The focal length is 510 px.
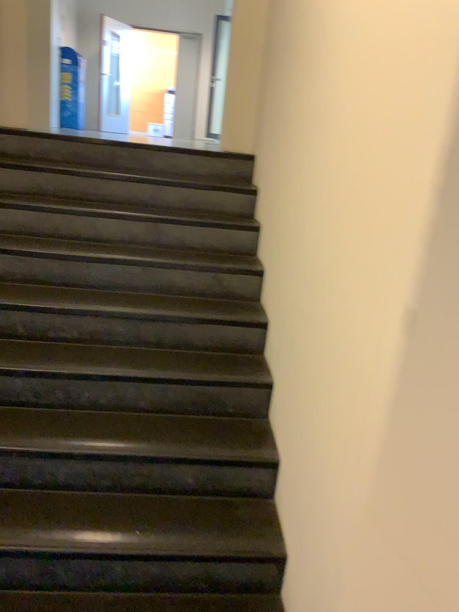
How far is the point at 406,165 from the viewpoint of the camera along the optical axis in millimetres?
949

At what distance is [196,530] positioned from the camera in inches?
65.6

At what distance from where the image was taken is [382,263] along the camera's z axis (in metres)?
1.03

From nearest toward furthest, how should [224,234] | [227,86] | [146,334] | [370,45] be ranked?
[370,45] → [146,334] → [224,234] → [227,86]

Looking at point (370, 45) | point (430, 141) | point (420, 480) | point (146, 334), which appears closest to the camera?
point (420, 480)

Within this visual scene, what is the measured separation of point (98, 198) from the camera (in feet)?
9.09

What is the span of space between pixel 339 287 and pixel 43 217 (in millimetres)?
1821

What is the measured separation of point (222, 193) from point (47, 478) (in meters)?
1.79

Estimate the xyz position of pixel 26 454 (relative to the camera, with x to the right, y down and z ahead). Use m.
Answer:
(-0.71, 0.54, 1.77)

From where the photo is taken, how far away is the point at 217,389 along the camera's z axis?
2.03 metres

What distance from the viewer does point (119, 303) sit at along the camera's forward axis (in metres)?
2.29

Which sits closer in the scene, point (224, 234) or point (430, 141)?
point (430, 141)

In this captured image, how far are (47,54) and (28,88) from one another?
436mm

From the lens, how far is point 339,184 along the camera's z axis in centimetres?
134

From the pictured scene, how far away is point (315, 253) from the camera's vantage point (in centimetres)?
152

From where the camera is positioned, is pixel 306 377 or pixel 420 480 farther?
pixel 306 377

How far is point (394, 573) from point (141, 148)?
3100 millimetres

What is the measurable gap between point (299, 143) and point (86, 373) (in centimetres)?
119

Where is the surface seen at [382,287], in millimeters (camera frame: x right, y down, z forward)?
(312, -25, 1027)

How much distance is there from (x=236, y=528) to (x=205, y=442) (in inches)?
12.6

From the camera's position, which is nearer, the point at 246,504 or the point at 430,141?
the point at 430,141

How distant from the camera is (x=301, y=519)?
144 centimetres

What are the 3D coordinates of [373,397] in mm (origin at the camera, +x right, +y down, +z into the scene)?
(289, 195, 1013)
